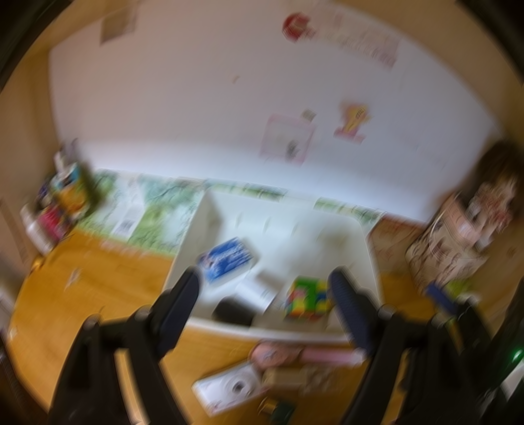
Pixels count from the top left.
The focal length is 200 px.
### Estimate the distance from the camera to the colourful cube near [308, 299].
272mm

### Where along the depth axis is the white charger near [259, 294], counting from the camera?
272mm

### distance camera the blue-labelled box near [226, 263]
316mm

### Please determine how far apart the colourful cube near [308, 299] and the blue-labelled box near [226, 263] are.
140mm

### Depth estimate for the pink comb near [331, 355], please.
240mm

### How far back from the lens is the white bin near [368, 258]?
308mm

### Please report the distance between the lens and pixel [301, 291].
280mm

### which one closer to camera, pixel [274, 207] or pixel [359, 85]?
pixel [359, 85]

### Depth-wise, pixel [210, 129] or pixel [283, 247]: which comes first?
pixel [210, 129]

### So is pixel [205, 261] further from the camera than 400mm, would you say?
no

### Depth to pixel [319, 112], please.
252mm

